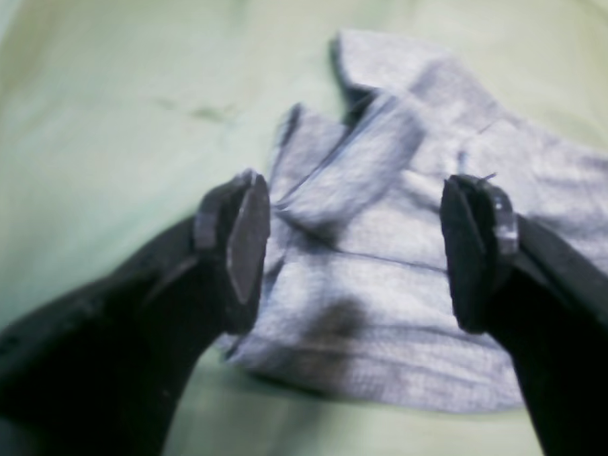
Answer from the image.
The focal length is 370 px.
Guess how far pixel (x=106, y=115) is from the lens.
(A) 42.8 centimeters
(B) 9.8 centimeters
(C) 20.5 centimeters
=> (C)
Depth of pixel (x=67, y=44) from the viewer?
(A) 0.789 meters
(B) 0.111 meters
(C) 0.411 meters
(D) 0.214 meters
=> (D)
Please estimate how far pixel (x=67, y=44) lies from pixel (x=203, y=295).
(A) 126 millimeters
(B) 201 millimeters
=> (B)
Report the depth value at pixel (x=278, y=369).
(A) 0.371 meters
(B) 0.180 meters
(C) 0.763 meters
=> (B)
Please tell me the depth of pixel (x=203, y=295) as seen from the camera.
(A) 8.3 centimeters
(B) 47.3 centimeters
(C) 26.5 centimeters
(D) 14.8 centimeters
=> (A)
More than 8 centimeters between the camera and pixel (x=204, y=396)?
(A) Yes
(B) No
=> (A)
